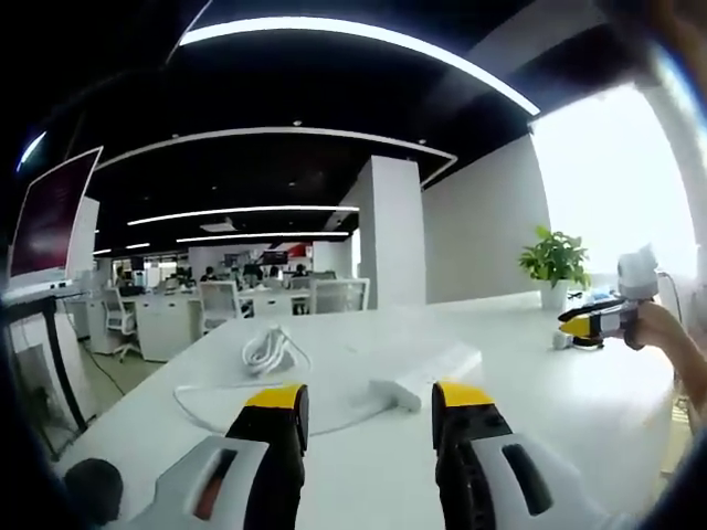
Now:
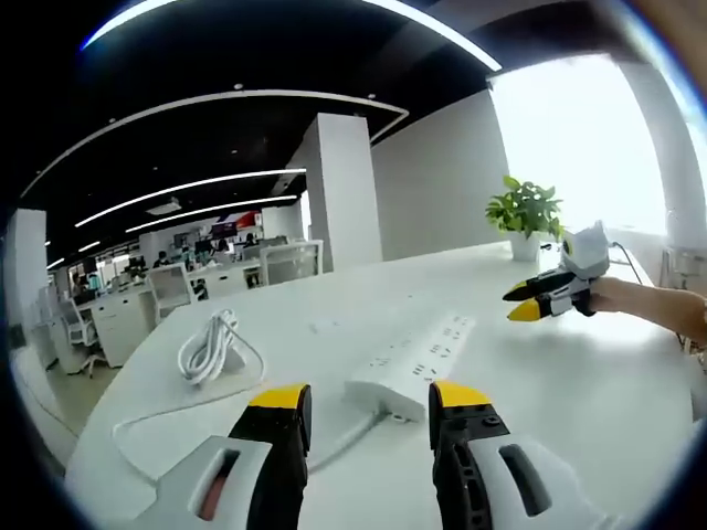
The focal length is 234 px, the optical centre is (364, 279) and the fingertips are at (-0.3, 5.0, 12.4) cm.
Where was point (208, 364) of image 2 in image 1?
[268, 359]
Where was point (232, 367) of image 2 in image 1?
[285, 365]
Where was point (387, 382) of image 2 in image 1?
[400, 380]
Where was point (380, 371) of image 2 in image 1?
[398, 374]
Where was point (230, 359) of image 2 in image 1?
[285, 359]
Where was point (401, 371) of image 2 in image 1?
[413, 376]
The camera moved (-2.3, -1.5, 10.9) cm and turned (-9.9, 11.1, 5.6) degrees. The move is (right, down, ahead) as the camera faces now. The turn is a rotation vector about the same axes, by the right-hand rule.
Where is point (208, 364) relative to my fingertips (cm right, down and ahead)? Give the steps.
Match in image 1: (268, 359)
Lens distortion: too large to triangulate
Depth by eye ≈ 24.7 cm
Right of the camera ≈ -20.9 cm
Down from the camera ≈ 11.4 cm
From the fingertips = (right, down, depth) − fingertips = (-20.9, 11.4, 24.7) − (-0.3, 5.0, 12.4) = (-20.6, 6.4, 12.3) cm
Would closing now pinch that exact spot? no
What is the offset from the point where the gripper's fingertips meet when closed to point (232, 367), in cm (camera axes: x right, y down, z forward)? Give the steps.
Match in image 1: (285, 365)
Lens distortion: too large to triangulate
Depth by eye ≈ 28.2 cm
Right of the camera ≈ -19.0 cm
Down from the camera ≈ 12.6 cm
From the fingertips = (right, down, depth) − fingertips = (-19.0, 12.6, 28.2) − (-0.3, 5.0, 12.4) = (-18.7, 7.6, 15.8) cm
Would closing now pinch that exact spot? no
